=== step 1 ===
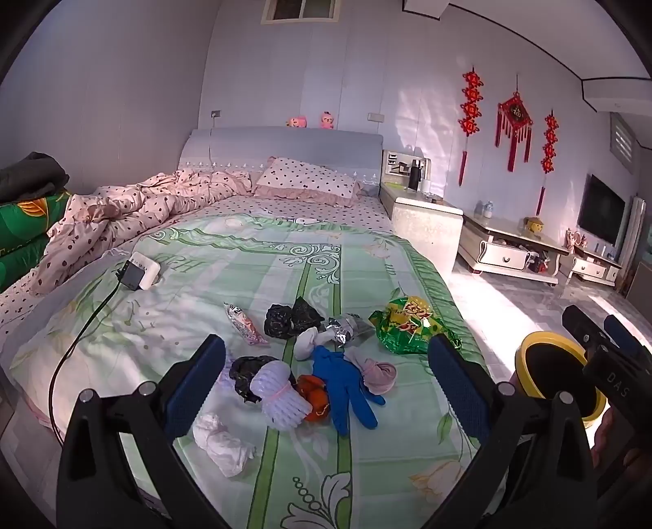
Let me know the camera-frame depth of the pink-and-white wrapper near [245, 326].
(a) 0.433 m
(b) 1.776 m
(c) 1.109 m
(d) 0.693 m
(a)

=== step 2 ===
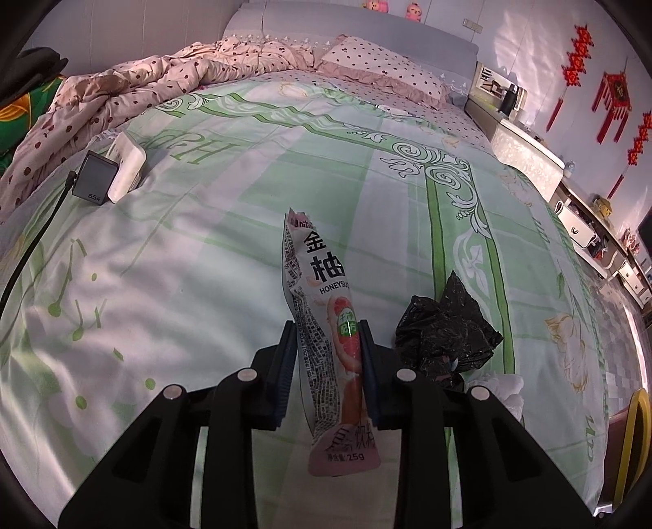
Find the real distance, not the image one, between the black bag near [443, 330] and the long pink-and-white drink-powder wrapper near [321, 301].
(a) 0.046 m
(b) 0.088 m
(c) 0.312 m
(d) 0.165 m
(b)

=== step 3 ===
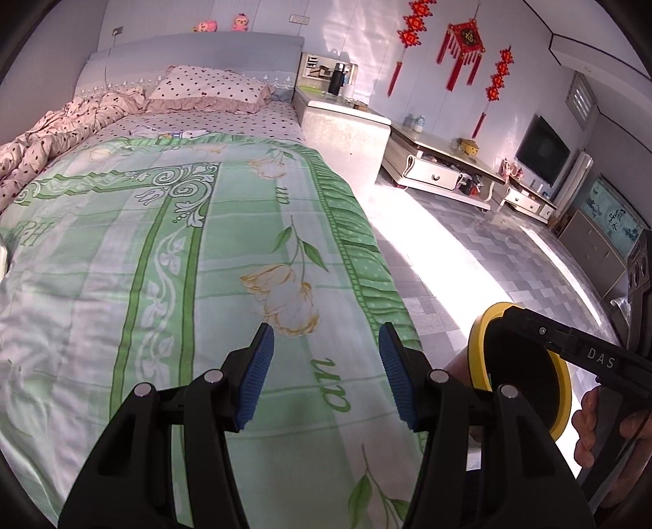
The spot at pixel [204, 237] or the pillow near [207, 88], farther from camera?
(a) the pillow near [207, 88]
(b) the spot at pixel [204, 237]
(a)

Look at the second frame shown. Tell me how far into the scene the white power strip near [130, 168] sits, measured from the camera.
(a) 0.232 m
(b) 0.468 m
(a)

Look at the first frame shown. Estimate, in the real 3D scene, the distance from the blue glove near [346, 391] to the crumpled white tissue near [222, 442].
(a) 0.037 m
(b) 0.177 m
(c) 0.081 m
(b)

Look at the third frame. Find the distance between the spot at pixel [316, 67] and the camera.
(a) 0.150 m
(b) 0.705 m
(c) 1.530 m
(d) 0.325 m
(c)

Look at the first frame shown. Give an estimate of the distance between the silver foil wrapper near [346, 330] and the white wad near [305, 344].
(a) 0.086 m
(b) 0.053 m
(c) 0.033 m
(a)

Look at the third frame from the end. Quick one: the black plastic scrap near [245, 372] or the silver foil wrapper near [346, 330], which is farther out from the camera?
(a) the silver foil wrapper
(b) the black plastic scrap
(a)

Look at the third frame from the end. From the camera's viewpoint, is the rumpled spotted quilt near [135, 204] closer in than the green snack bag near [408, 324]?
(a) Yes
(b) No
(b)

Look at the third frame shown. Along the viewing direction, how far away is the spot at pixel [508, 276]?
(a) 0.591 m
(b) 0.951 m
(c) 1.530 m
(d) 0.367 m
(c)

